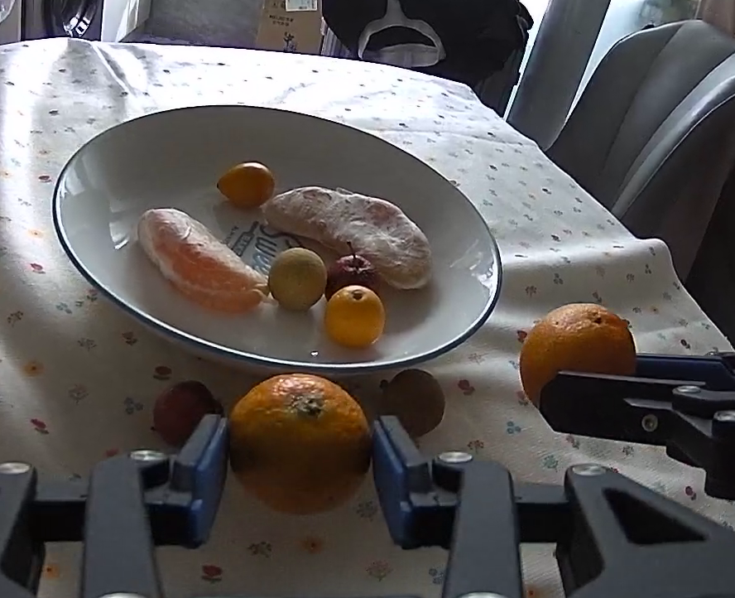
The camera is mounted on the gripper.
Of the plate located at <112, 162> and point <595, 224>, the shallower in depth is the plate located at <112, 162>.
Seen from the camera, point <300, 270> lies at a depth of 26 centimeters.
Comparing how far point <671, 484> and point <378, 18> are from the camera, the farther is point <378, 18>.
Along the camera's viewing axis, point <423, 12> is 116 centimeters out.
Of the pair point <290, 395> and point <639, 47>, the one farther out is point <639, 47>.
